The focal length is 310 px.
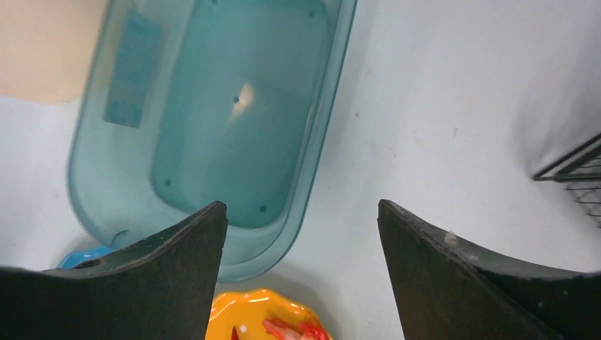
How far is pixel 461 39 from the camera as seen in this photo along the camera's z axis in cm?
32.6

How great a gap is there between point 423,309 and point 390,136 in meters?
0.259

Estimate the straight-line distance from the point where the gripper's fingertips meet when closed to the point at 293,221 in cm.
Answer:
11.8

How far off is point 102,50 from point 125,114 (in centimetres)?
7.0

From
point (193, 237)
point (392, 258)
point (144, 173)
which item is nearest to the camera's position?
point (193, 237)

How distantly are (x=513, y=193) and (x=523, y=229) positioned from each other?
36 millimetres

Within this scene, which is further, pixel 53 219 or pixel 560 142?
pixel 53 219

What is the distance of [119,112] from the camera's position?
0.338 metres

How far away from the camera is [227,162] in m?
0.365

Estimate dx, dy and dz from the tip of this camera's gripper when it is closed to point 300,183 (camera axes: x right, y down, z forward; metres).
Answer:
(-0.003, -0.003, 0.192)

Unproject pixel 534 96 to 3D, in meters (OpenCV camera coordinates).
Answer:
(0.237, -0.077, 0.310)

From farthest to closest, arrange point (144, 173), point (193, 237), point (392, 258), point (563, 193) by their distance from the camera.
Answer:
point (144, 173)
point (563, 193)
point (392, 258)
point (193, 237)

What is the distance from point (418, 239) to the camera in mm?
97

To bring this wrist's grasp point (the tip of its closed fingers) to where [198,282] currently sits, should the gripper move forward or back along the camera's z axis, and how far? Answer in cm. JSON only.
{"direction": "back", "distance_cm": 4.1}

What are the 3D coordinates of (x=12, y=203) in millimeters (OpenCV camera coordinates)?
(-405, 45, 421)

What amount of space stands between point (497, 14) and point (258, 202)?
33.2cm

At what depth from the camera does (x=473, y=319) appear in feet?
0.221

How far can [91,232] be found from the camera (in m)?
0.300

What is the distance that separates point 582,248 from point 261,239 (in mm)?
322

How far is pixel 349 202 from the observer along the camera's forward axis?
1.107 feet

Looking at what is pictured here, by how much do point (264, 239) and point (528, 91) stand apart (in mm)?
320

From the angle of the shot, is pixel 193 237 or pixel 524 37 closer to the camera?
pixel 193 237

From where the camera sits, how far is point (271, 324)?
0.328 meters

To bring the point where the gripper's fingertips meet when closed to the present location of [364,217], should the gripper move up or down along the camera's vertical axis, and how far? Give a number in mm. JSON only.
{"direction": "down", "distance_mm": 33}

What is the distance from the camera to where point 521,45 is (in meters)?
0.315

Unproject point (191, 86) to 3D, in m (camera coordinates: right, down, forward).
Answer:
(-0.140, -0.107, 0.380)

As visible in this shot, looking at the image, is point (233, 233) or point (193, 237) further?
point (233, 233)
